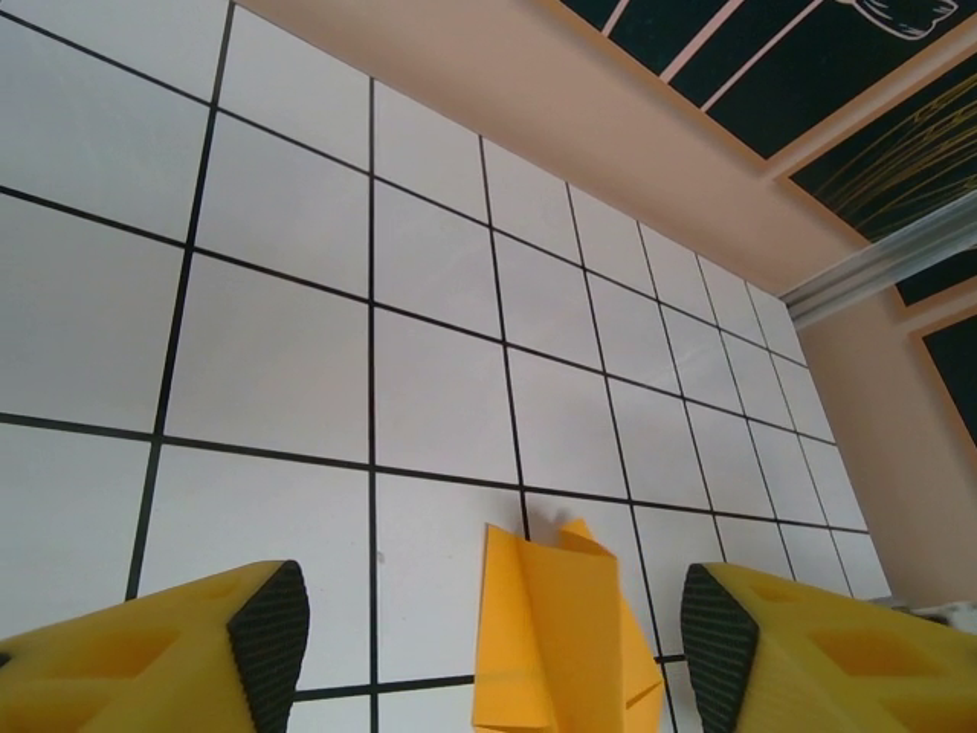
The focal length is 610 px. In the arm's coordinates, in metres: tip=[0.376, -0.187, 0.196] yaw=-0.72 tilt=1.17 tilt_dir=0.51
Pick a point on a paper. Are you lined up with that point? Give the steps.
Paper: pixel (565, 665)
Going straight down, the gripper lands at: (171, 687)
Offset right in the picture ≈ 0.179 m
Offset up in the picture ≈ 0.020 m
Picture right, in the arm's axes = (cos(yaw), sin(yaw)) = (cos(-0.72), sin(-0.72)) = (0.752, -0.659)
Picture up, in the arm's axes = (-sin(yaw), cos(yaw)) = (0.659, 0.752)
Move = offset right · picture right + offset up · picture up = 0.179 · (0.752, -0.659) + 0.020 · (0.659, 0.752) = (0.148, -0.103) m
Target = tip + move = (0.376, -0.187) + (0.148, -0.103) = (0.524, -0.290) m
Length of the move = √(0.148² + (-0.103)²) = 0.180 m
Lined up (within 0.02 m)? 0.180 ≥ 0.02, so no
